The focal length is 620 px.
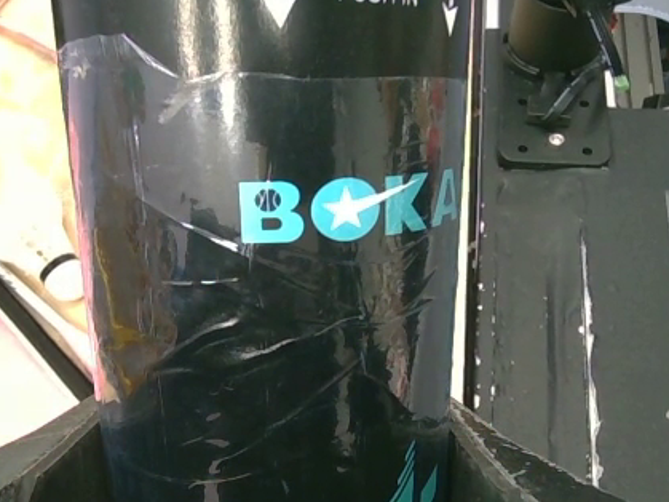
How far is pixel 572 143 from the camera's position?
1.354 ft

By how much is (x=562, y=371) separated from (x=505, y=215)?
0.107 metres

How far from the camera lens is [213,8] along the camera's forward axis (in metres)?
0.075

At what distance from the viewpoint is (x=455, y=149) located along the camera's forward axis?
93mm

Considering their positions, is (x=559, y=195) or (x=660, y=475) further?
(x=559, y=195)

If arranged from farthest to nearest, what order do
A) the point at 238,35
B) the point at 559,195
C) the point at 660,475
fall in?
the point at 559,195, the point at 660,475, the point at 238,35

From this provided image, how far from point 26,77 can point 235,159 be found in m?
0.503

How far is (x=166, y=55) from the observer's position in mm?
77

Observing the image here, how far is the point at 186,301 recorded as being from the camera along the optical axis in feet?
0.269

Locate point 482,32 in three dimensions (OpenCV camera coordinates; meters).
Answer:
(0.111, -0.163, 0.482)

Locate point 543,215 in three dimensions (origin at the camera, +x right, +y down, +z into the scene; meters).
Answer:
(0.131, -0.022, 0.396)

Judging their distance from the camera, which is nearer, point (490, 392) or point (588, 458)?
point (588, 458)

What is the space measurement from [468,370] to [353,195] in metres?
0.291

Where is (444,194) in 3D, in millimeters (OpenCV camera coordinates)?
(16, -8, 91)

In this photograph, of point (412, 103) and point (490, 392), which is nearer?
point (412, 103)

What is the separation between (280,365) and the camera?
0.270 ft

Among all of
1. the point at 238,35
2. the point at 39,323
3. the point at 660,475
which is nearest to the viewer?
the point at 238,35

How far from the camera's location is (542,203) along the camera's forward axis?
400 millimetres

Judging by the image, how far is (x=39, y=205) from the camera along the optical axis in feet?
1.406

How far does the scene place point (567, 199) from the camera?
15.72 inches

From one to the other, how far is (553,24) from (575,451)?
0.847ft

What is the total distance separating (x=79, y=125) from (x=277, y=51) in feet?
0.104
